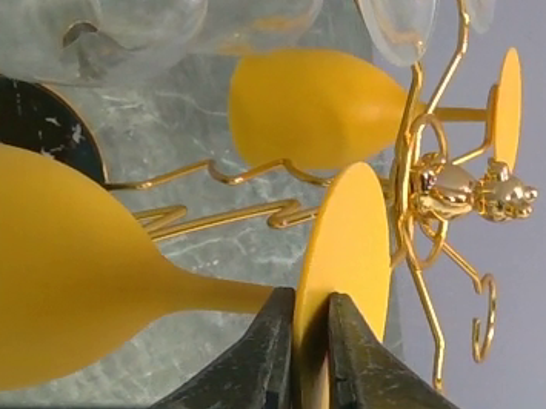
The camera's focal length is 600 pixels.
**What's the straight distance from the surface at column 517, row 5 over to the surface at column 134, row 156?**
Roughly 48.3 centimeters in a straight line.

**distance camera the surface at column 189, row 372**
The depth is 58.7 centimeters.

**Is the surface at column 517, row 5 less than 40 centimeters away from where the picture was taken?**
No.

